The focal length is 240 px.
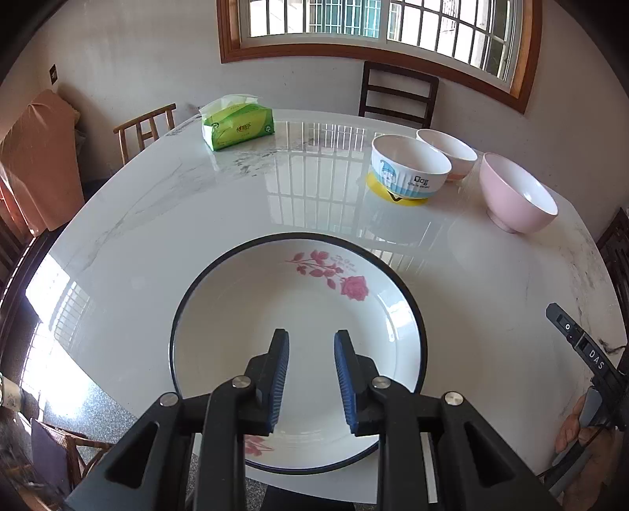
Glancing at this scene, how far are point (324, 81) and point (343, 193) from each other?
927 millimetres

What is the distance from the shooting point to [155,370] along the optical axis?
0.17 metres

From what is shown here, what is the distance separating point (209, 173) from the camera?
347 millimetres

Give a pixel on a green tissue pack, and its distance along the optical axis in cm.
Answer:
(238, 127), 37.7 cm

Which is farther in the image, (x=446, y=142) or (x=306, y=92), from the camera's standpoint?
(x=306, y=92)

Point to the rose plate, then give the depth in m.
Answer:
(298,350), 0.173 m

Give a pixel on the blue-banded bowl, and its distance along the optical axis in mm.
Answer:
(409,169), 245 mm

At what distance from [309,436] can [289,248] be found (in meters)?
0.15

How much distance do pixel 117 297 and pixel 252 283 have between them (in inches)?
6.87

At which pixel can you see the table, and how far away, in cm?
[165,220], 28.1 cm

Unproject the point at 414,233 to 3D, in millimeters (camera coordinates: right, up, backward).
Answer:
(124, 46, -267)

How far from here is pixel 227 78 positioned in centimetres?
86.4

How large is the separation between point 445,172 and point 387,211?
93 mm

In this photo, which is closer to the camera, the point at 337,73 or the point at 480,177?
the point at 480,177

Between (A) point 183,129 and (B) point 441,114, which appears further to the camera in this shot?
(B) point 441,114

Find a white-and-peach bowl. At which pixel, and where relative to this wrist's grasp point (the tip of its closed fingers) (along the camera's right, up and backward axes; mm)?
(448, 155), offset (204, 206, -153)

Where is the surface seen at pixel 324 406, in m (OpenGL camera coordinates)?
(0.010, -0.092, -0.148)

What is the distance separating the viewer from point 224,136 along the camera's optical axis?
375 mm

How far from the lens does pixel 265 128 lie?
16.19 inches

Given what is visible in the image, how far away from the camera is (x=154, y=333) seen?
0.19 metres

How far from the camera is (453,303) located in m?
0.21

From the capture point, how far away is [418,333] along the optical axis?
0.495 ft

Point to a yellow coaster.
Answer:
[393, 194]
